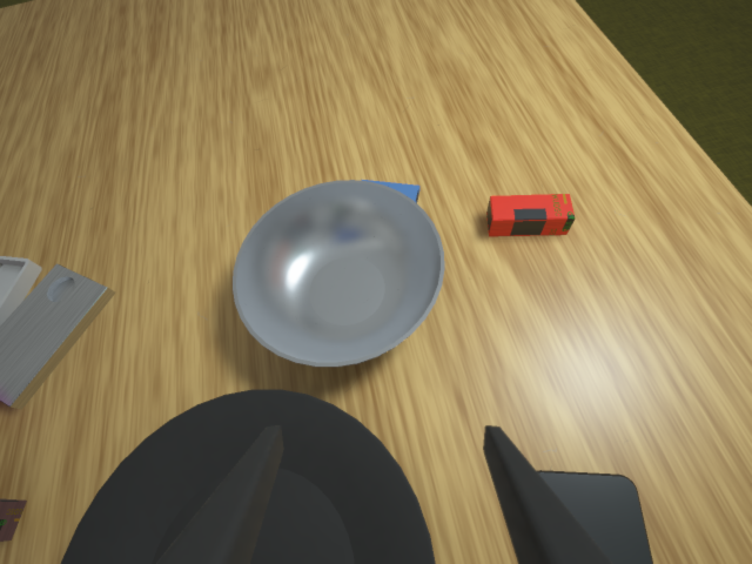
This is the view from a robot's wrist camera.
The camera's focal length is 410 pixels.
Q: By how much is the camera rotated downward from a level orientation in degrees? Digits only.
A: 61
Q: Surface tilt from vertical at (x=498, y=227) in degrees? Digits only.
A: 0
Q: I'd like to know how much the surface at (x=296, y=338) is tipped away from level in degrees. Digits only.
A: 46
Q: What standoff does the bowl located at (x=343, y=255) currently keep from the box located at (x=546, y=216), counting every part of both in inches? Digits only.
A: 2.4
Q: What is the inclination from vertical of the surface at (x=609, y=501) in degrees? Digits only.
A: 90
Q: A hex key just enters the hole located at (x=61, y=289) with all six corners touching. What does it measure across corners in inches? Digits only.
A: 1.1
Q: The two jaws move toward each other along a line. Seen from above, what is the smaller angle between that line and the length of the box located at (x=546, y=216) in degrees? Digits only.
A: 3
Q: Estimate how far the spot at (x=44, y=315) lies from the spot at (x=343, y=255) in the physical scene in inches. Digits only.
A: 11.2
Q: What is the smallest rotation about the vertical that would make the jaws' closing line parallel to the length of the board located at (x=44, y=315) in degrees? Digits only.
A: 65
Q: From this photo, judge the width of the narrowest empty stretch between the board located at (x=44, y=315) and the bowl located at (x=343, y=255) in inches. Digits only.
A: 5.9
